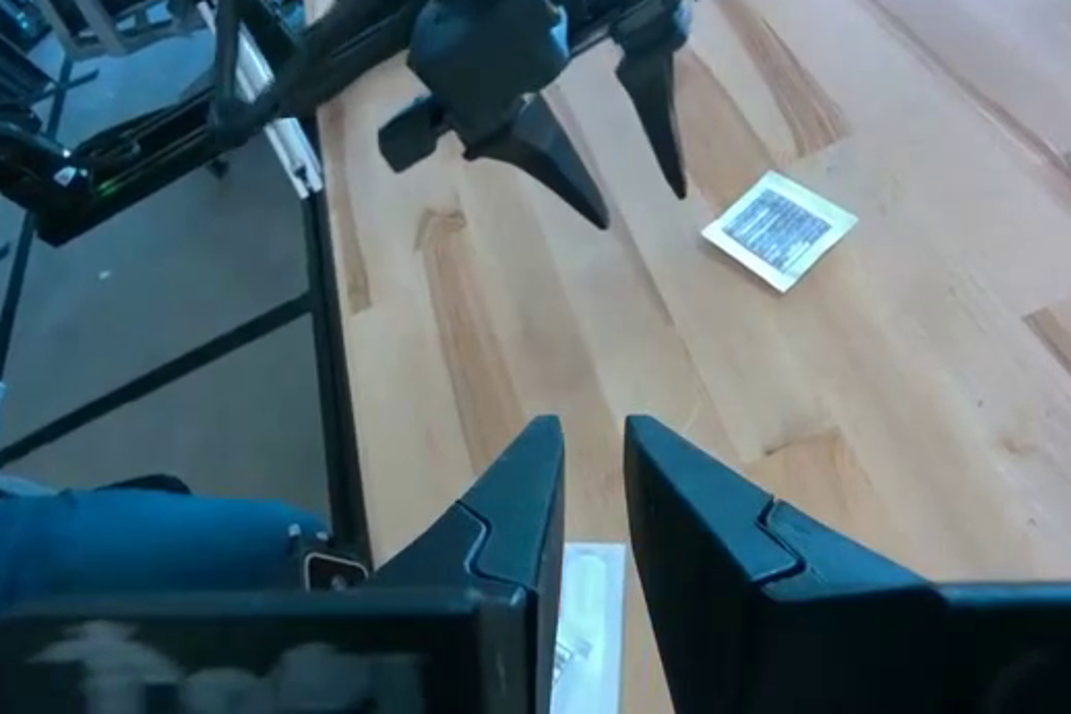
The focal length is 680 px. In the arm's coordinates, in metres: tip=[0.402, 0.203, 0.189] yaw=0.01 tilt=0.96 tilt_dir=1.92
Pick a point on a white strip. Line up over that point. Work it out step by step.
White strip: pixel (588, 603)
Where the gripper would land: (778, 614)
Offset right in the picture ≈ -0.078 m
Offset up in the picture ≈ 0.008 m
Picture right, in the arm's axes = (cos(yaw), sin(yaw)) = (cos(0.01), sin(0.01)) = (1.000, 0.010)
Picture up, in the arm's axes = (-sin(yaw), cos(yaw)) = (-0.010, 1.000)
Move = offset right × picture right + offset up × picture up = -0.078 × (1.000, 0.010) + 0.008 × (-0.010, 1.000) = (-0.078, 0.007) m
Target = tip + move = (0.402, 0.203) + (-0.078, 0.007) = (0.324, 0.210) m
Length of the move = √((-0.078)² + 0.007²) = 0.078 m
Lined up before moving (within 0.02 m)? 0.078 ≥ 0.02, so no
